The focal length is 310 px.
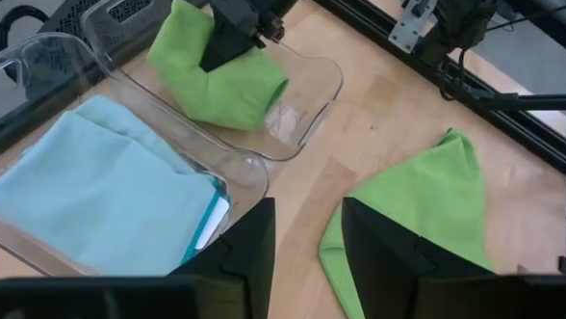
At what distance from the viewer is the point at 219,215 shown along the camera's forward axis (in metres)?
0.290

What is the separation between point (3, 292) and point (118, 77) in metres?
0.427

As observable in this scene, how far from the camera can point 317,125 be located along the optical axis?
469mm

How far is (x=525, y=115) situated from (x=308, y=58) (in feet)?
1.499

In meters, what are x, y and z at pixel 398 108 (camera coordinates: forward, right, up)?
(0.542, 0.202, 0.089)

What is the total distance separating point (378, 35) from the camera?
59.0 cm

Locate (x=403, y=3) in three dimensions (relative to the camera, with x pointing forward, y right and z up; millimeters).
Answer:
(685, 267, 345)

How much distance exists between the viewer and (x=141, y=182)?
292 mm

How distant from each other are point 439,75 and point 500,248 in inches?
12.61

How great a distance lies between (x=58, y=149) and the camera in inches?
10.99

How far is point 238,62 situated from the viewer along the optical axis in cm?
33.9

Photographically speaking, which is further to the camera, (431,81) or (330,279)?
(431,81)

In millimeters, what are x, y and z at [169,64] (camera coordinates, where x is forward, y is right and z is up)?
(328, -120, 101)

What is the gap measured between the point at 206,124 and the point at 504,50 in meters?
2.837

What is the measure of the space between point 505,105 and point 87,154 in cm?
66.4

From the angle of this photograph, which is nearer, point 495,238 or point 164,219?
point 164,219

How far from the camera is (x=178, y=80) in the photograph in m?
0.337

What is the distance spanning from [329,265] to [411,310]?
0.333 m

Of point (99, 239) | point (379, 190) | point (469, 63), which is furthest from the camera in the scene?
point (469, 63)

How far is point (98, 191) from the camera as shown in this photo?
0.950 ft

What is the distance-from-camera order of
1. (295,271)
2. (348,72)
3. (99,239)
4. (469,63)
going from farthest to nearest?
(469,63)
(348,72)
(295,271)
(99,239)

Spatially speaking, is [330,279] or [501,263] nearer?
[330,279]

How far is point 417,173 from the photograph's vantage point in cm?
47.2
